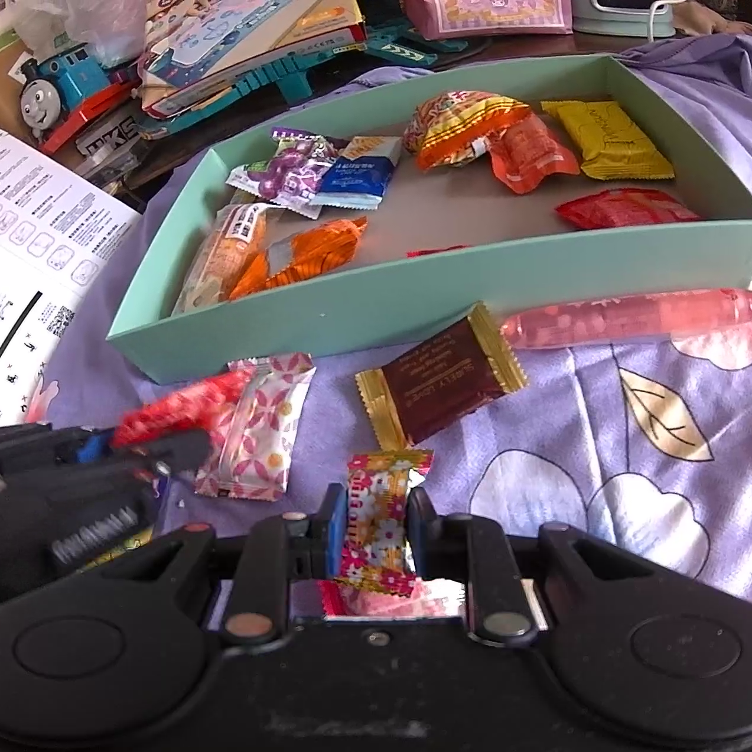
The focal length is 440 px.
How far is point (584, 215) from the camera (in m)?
0.224
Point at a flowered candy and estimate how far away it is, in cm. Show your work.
Position in the image: (378, 520)
Edge pixels: (371, 592), (392, 450)
Size in the image = √((392 − 371)² + (592 − 450)²) = 144 px
Physical size ≈ 5.2 cm
Distance = focal length × physical size ÷ size in the image = 440 × 5.2 ÷ 144 = 15.9 cm
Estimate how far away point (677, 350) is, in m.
0.182
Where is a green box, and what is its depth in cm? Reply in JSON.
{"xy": [419, 319], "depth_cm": 22.0}
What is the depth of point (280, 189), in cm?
31.5
